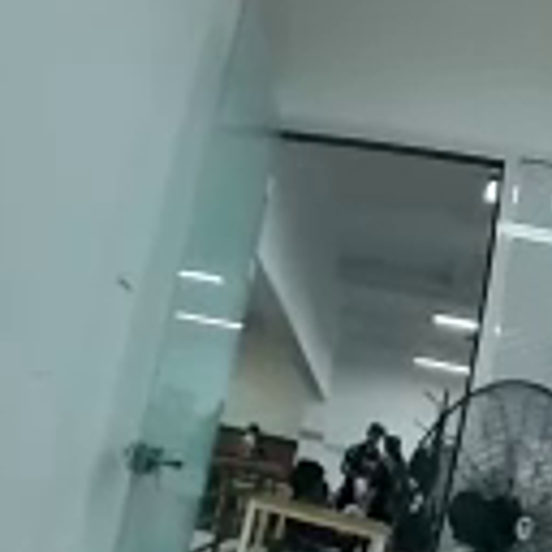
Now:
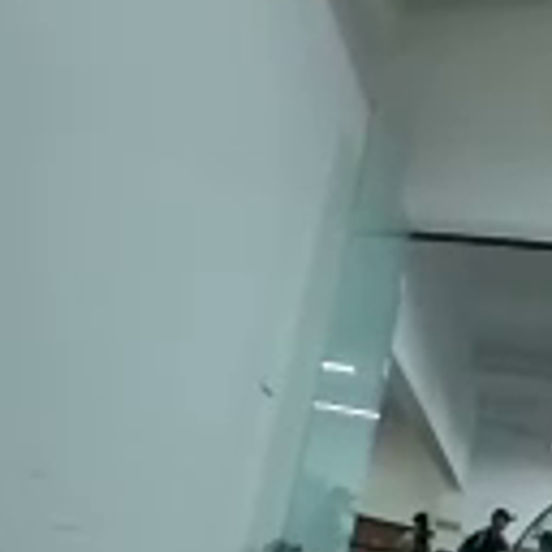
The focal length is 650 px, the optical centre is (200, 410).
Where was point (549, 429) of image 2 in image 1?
[412, 342]
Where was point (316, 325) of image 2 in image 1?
[179, 221]
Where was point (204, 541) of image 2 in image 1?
[58, 443]
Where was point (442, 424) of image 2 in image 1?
[306, 333]
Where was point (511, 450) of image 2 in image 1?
[373, 362]
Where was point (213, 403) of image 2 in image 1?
[64, 294]
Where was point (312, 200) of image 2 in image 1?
[178, 85]
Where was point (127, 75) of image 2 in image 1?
out of view
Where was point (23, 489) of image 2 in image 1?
out of view
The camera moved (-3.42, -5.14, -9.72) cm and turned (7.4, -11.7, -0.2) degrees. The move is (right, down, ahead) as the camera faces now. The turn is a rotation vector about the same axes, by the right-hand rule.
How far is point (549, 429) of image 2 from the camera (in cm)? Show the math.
Match in image 1: (412, 342)
Lens distortion: too large to triangulate
Estimated depth ≈ 296.6 cm
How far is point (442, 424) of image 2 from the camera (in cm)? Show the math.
Match in image 1: (306, 333)
Lens distortion: too large to triangulate
Estimated depth ≈ 334.1 cm
